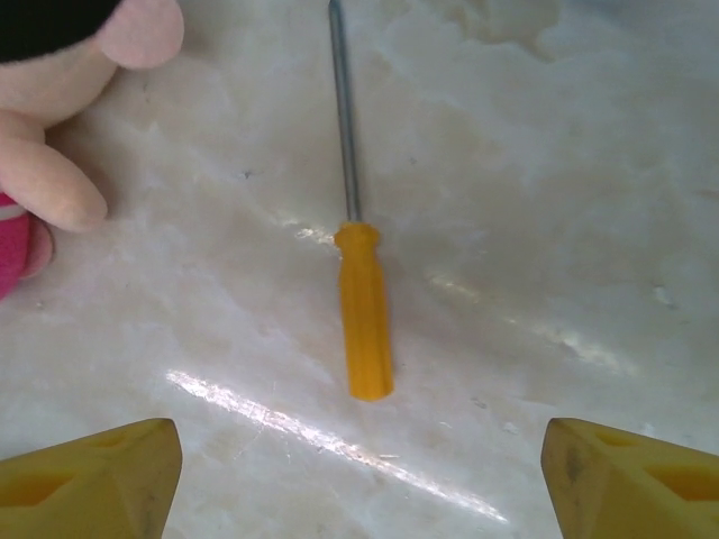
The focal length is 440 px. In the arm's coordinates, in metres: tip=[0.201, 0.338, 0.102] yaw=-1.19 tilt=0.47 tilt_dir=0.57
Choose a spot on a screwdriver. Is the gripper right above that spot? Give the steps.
Screwdriver: pixel (365, 309)
Where the gripper would land: (379, 367)
Error right in the image ≈ -0.005 m
Error up in the image ≈ 0.022 m
Image right, in the arm's axes = (cos(yaw), sin(yaw)) = (cos(-1.19), sin(-1.19)) = (0.372, -0.928)
Image up, in the arm's axes = (-sin(yaw), cos(yaw)) = (0.928, 0.372)
Move = error right × image right + error up × image up = -0.005 × (0.372, -0.928) + 0.022 × (0.928, 0.372) = (0.019, 0.013) m
Goal = tip + move = (0.201, 0.338) + (0.019, 0.013) = (0.220, 0.351) m
Distance to move = √(0.019² + 0.013²) = 0.023 m
Lined up (within 0.02 m)? 0.023 ≥ 0.02, so no
